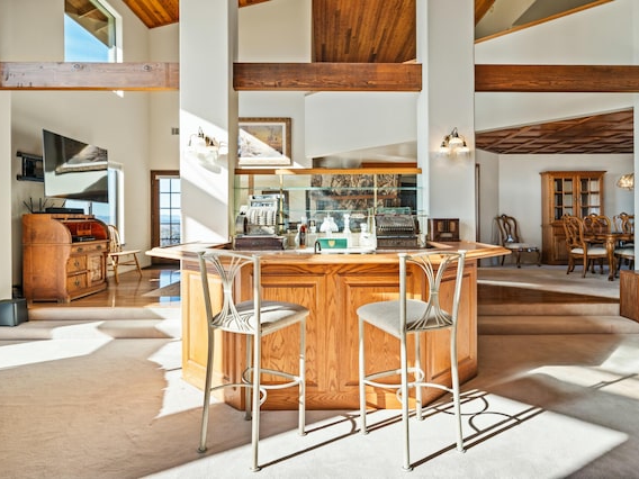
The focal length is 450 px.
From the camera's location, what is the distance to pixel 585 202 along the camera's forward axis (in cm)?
941

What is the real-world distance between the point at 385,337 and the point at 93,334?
328 centimetres

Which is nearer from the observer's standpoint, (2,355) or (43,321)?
(2,355)

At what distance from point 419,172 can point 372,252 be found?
222 centimetres

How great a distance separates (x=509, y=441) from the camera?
2.38 meters

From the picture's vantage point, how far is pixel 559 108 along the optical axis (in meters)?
5.85

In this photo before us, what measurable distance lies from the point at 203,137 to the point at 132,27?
5583mm

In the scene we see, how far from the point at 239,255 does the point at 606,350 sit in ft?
12.0

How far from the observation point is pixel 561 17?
19.1 ft

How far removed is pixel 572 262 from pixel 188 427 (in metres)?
7.25

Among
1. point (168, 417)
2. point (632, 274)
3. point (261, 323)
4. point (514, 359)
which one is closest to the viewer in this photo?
point (261, 323)

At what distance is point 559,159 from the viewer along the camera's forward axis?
9432 mm

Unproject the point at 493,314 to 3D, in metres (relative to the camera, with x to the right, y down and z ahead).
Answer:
(1.88, 0.81, 4.83)

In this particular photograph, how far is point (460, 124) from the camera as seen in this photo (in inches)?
186

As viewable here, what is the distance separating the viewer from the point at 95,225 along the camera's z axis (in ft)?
21.8

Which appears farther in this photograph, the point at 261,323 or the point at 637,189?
the point at 637,189

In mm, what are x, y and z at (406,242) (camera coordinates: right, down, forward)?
(729, 24, 3747)

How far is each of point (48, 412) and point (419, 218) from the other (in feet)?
11.6

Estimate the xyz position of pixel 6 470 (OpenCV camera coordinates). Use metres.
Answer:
(-1.49, 1.10, 2.19)

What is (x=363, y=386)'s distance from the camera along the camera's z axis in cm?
251

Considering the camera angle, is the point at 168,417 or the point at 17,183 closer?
the point at 168,417

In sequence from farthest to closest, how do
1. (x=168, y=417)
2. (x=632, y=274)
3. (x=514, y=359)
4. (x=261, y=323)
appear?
1. (x=632, y=274)
2. (x=514, y=359)
3. (x=168, y=417)
4. (x=261, y=323)

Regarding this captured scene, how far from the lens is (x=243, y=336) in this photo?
2852mm
